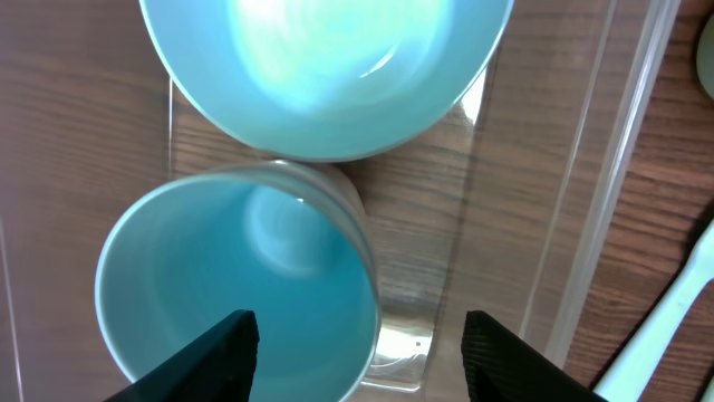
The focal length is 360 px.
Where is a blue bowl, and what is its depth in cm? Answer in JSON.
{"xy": [324, 77], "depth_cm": 16.2}
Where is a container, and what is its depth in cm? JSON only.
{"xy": [489, 197], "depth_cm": 18.5}
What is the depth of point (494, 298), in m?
0.20
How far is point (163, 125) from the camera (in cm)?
19.7
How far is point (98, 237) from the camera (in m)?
0.22
